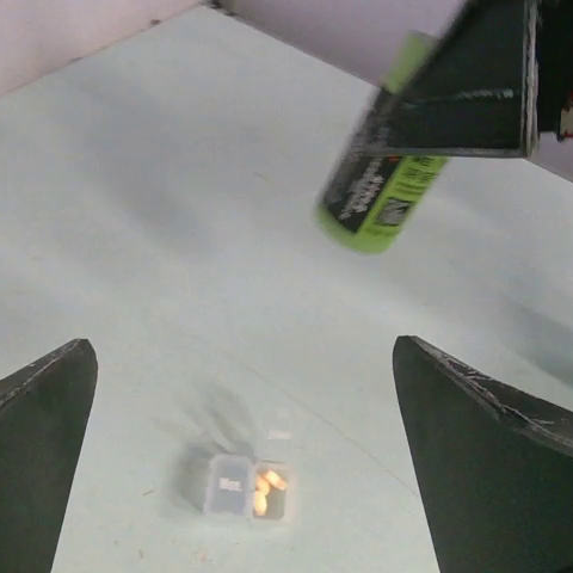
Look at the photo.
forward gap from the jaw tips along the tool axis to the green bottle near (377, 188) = 0.13 m.
